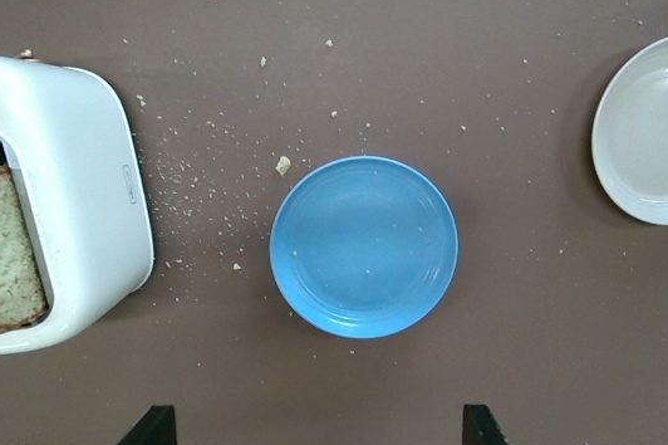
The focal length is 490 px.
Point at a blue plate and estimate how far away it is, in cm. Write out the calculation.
Pixel: (363, 239)
Opposite edges: (270, 247), (457, 247)
Size in the image = 457 - 270 = 187 px
Actual size: about 19.8 cm
Depth = focal length * actual size / size in the image = 490 * 19.8 / 187 = 51.9 cm
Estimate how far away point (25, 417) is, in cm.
55.8
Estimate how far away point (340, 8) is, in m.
0.482
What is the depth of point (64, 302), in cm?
36.6
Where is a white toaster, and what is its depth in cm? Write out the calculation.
Pixel: (53, 120)
Opposite edges: (50, 64), (50, 345)
Size in the image = 345 - 64 = 281 px
Actual size: about 22.2 cm
Depth = focal length * actual size / size in the image = 490 * 22.2 / 281 = 38.7 cm
